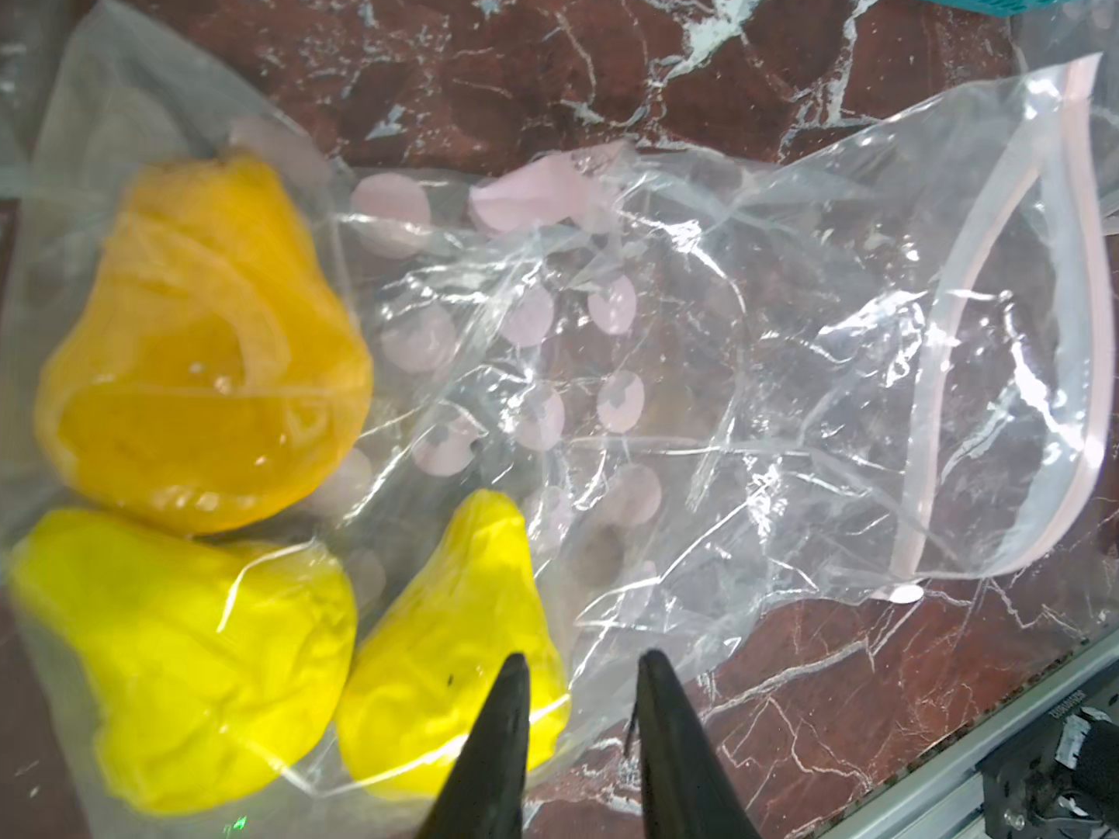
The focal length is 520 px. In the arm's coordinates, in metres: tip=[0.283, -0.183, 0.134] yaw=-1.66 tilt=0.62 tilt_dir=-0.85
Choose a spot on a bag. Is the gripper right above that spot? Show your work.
Bag: at (587, 442)
Going straight down, the gripper lands at: (462, 523)
Error right in the picture ≈ 0.060 m
Error up in the picture ≈ 0.019 m
Picture right, in the arm's axes = (cos(yaw), sin(yaw)) = (cos(-1.66), sin(-1.66)) = (-0.089, -0.996)
Picture up, in the arm's axes = (-sin(yaw), cos(yaw)) = (0.996, -0.089)
Move = error right * picture right + error up * picture up = 0.060 * (-0.089, -0.996) + 0.019 * (0.996, -0.089) = (0.014, -0.061) m
New position = tip + move = (0.283, -0.183) + (0.014, -0.061) = (0.297, -0.244) m
Distance to move = sqrt(0.014^2 + (-0.061)^2) = 0.063 m
Lined up (within 0.02 m)? 0.063 >= 0.02, so no
